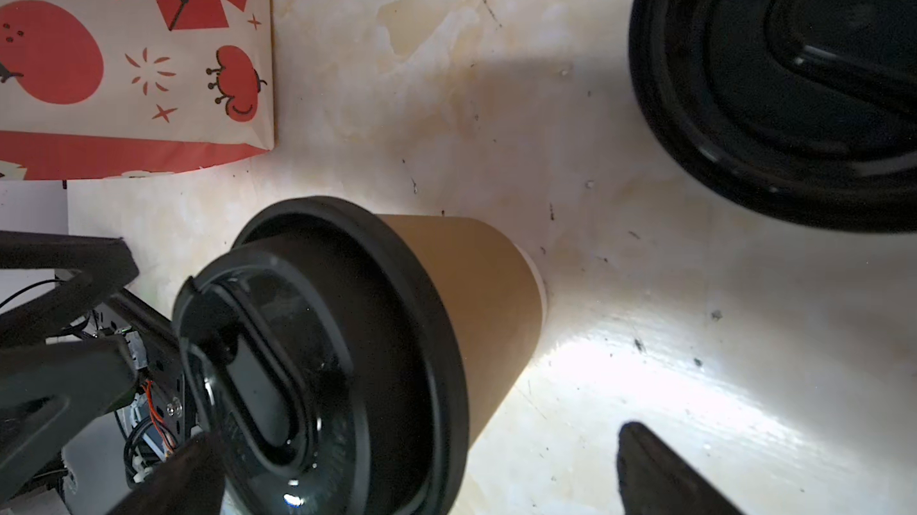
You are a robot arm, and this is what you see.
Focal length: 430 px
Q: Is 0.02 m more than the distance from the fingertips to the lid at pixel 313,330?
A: nope
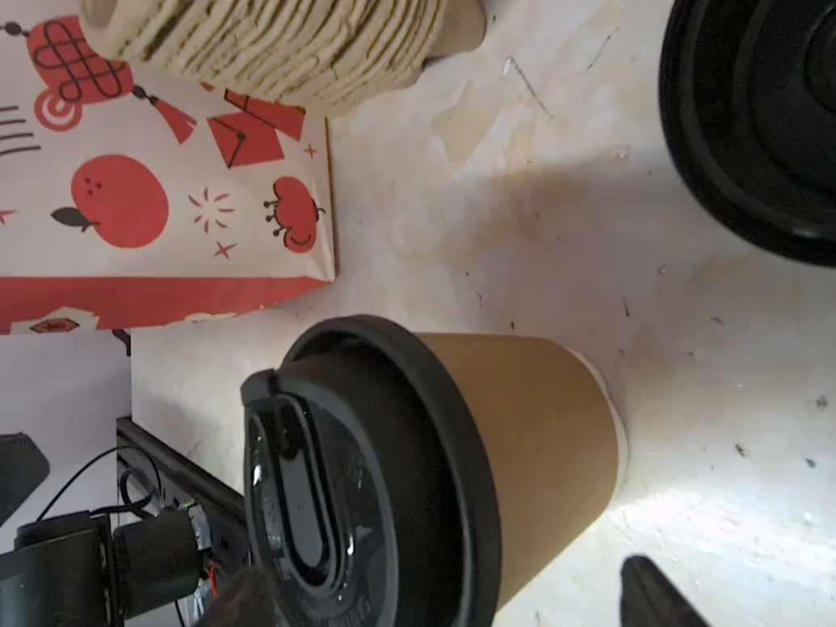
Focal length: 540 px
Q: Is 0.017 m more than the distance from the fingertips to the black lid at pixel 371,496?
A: nope
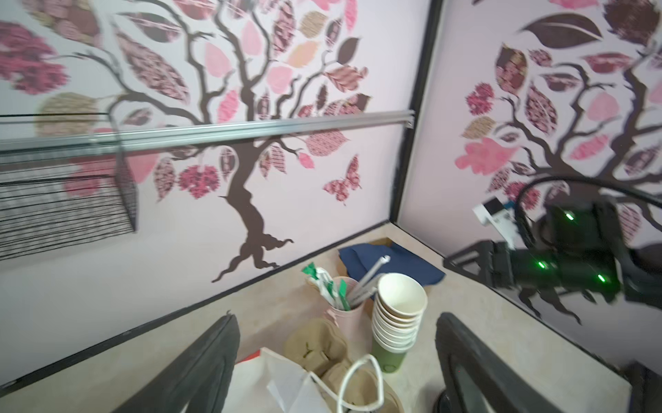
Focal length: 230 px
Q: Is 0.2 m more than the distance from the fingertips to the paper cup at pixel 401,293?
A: nope
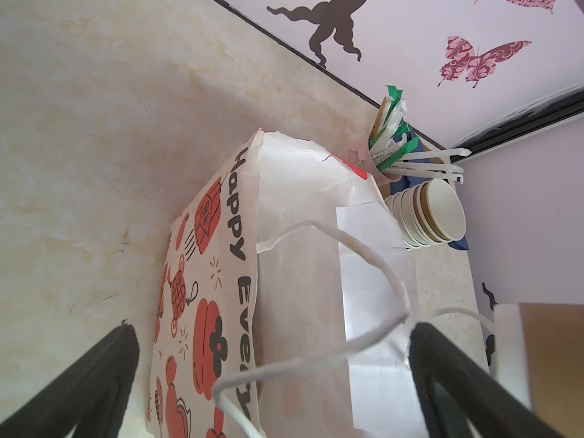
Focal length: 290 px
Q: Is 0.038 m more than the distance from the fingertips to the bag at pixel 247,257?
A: nope
